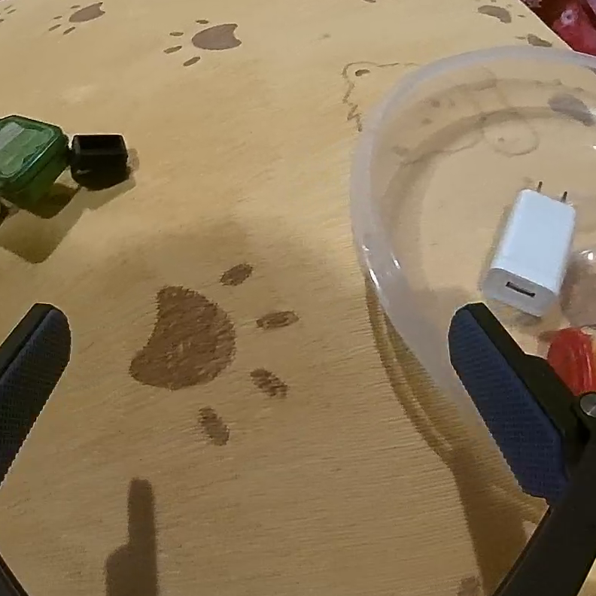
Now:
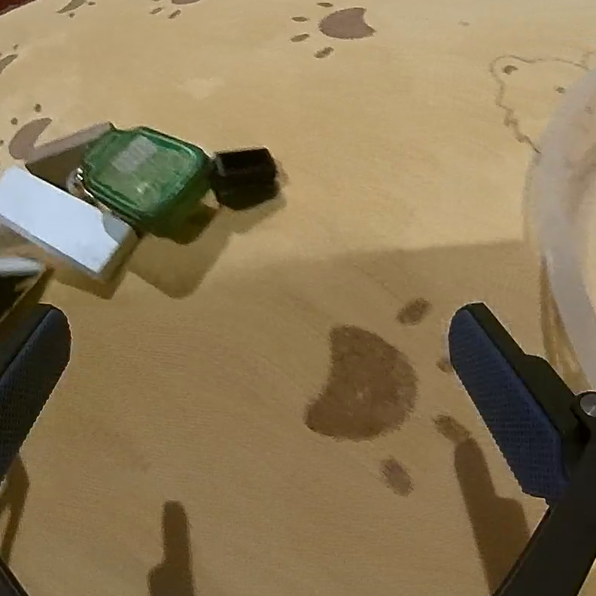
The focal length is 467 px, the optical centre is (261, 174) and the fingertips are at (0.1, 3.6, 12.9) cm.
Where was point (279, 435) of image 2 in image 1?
[104, 384]
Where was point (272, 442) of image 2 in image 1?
[98, 390]
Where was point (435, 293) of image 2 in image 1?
[257, 258]
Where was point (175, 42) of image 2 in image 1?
[65, 54]
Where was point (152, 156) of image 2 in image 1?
[19, 136]
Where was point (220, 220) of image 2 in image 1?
[77, 199]
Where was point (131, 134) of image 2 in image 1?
[4, 121]
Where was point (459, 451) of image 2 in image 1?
[273, 403]
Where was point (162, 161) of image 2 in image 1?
[27, 139]
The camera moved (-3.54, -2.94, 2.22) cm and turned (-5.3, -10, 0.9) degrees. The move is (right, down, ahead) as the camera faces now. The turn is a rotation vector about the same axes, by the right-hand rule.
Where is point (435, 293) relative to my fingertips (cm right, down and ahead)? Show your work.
Match in image 1: (257, 258)
Lens distortion: too large to triangulate
Depth ≈ 17.0 cm
Right of the camera ≈ 6.8 cm
Down from the camera ≈ 4.7 cm
Offset = (right, down, depth) - fingertips = (6.8, 4.7, 17.0) - (0.1, 3.6, 12.9) = (6.7, 1.1, 4.1) cm
If I closed now, would that point be between the fingertips? no
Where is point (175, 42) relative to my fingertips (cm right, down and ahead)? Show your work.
Match in image 1: (65, 54)
Lens distortion: too large to triangulate
Depth ≈ 34.9 cm
Right of the camera ≈ -6.7 cm
Down from the camera ≈ -10.3 cm
Offset = (right, down, depth) - fingertips = (-6.7, -10.3, 34.9) - (0.1, 3.6, 12.9) = (-6.8, -13.9, 22.0) cm
If I closed now, would that point be between the fingertips? no
